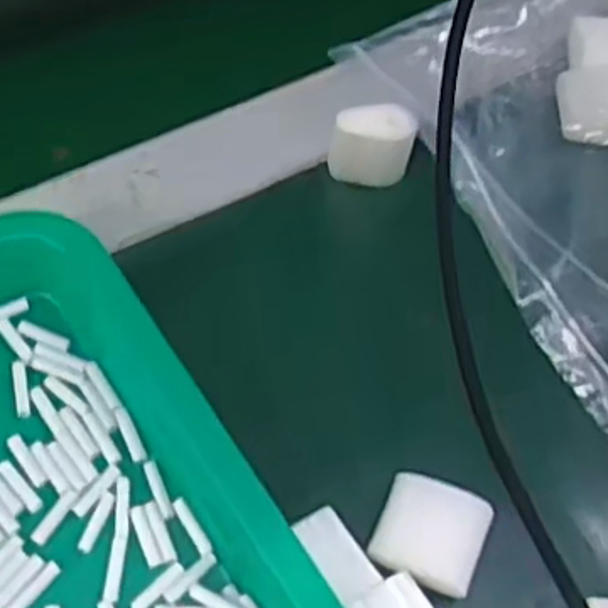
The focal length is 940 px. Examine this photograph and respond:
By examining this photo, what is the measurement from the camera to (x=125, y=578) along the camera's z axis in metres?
0.34

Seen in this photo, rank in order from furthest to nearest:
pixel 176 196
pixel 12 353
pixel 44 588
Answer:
pixel 176 196 > pixel 12 353 > pixel 44 588

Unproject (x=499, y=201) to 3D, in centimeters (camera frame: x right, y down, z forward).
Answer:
(8.4, -4.4, 41.1)

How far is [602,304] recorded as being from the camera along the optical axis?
38.9 centimetres

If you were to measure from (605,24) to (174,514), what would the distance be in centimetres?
31.1

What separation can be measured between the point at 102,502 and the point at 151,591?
3.8 cm

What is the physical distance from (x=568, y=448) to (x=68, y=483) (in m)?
0.20

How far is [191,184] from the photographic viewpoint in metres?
0.43

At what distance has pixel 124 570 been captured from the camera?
339 millimetres

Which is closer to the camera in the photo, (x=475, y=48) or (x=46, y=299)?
(x=46, y=299)

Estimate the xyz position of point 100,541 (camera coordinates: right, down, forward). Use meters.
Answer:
(-0.074, 0.086, 0.343)

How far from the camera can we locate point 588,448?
382 millimetres

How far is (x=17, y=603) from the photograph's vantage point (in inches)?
12.98

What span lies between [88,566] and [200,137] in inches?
7.99

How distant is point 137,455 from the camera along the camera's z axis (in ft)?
1.18

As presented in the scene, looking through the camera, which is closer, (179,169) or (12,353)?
(12,353)

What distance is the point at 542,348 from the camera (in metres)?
0.40

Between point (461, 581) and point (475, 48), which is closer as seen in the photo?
point (461, 581)

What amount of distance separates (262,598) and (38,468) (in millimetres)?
97

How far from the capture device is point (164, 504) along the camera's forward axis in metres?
0.35

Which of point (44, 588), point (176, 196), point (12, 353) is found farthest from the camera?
point (176, 196)

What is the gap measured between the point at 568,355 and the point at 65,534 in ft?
0.70

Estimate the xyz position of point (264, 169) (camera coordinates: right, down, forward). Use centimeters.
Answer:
(-1.8, -6.2, 43.3)
